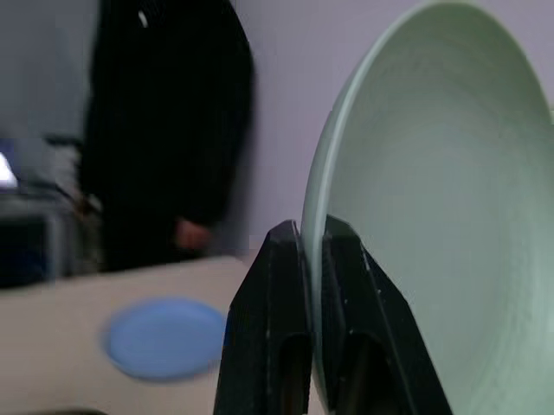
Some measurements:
Along the optical axis, what's the offset from pixel column 316, row 194 to pixel column 481, row 298?
Answer:
0.084 meters
Which is farther away in this picture, pixel column 284, row 227 or pixel column 529, row 107?
Answer:
Pixel column 529, row 107
Quick one: depth of pixel column 489, row 92?
Answer:
0.151 meters
